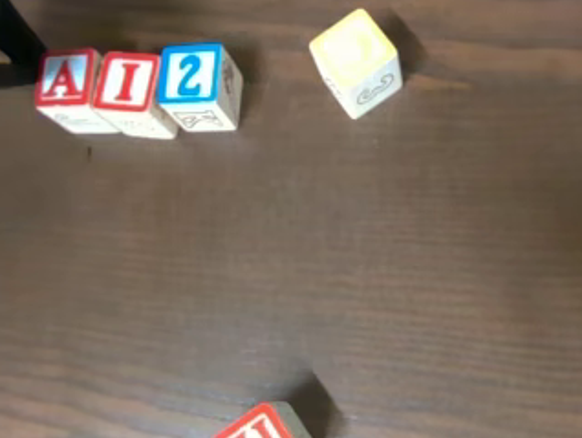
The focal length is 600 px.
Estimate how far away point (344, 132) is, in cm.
28.8
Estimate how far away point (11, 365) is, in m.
0.299
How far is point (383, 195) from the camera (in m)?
0.280
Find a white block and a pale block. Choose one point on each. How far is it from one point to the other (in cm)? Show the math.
White block: at (200, 88), depth ≈ 26.9 cm
Pale block: at (127, 109), depth ≈ 27.3 cm
Offset across the image ≈ 3.6 cm
Depth offset = 27.3 - 26.9 = 0.4 cm
Distance = √(offset across the image² + depth offset²) = √(3.6² + 0.4²) = 3.6 cm
